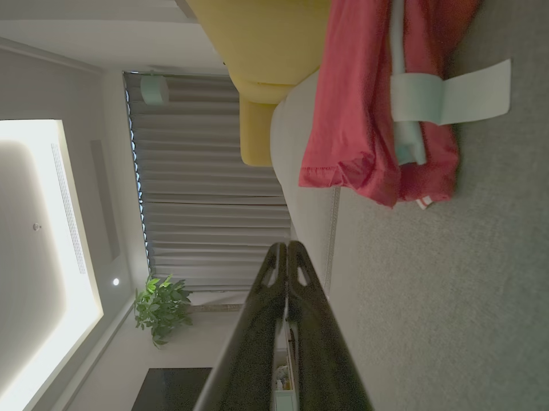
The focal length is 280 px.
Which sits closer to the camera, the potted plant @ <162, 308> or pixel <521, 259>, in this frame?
pixel <521, 259>
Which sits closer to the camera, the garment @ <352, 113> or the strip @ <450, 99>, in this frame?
the strip
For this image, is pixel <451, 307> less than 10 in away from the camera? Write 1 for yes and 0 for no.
1
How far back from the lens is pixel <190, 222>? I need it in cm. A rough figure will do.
about 390 cm
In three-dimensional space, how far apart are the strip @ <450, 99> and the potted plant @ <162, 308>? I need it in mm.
about 3622 mm
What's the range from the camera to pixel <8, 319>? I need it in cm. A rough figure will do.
about 218 cm
